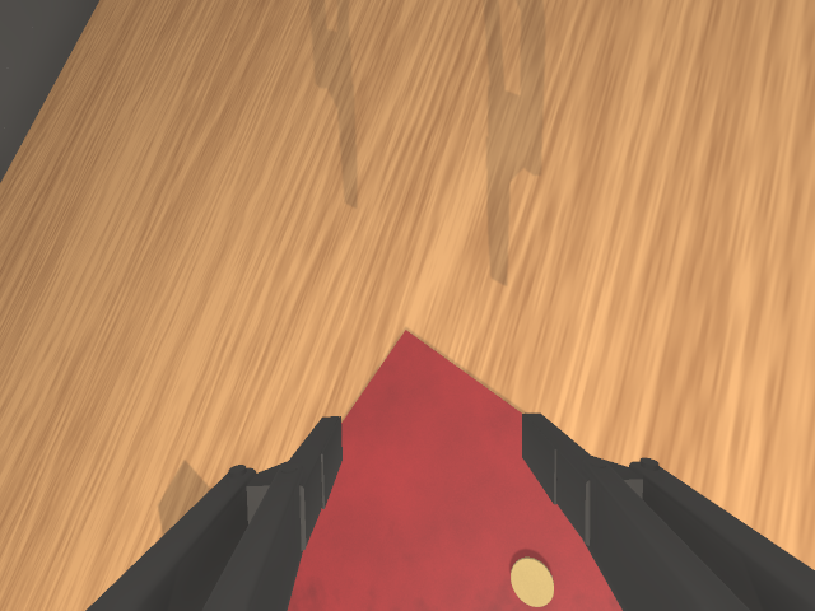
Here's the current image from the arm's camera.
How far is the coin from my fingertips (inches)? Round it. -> approximately 4in
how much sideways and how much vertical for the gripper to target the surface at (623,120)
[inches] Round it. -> right 5in / up 7in
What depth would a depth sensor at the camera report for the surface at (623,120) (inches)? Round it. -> approximately 8in
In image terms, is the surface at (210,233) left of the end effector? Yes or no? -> yes
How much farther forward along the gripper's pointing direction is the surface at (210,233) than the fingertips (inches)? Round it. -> approximately 7in
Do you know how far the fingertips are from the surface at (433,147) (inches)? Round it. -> approximately 8in
